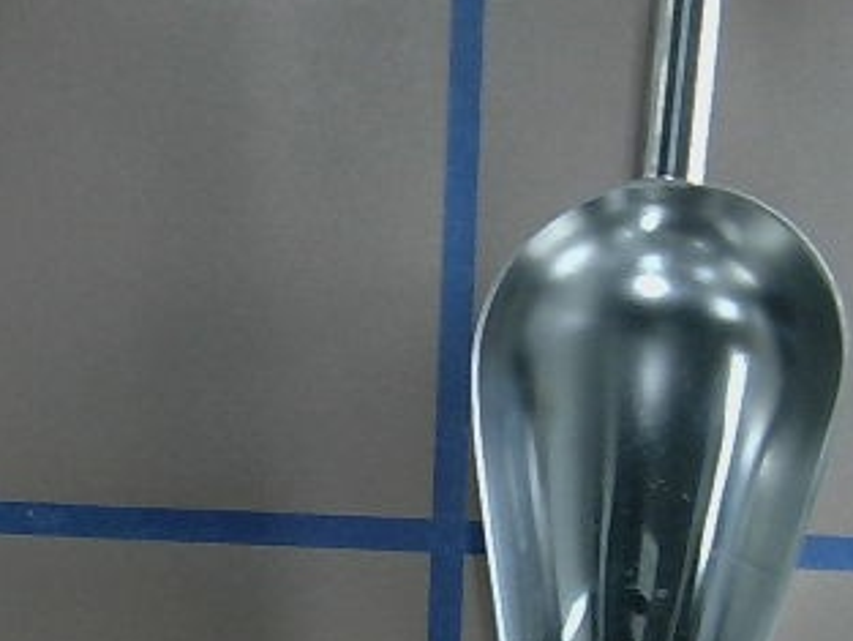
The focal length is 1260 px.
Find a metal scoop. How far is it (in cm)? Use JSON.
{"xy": [660, 345], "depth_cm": 34.1}
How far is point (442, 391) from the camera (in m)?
0.379
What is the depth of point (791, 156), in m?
0.375
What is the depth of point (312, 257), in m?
0.384
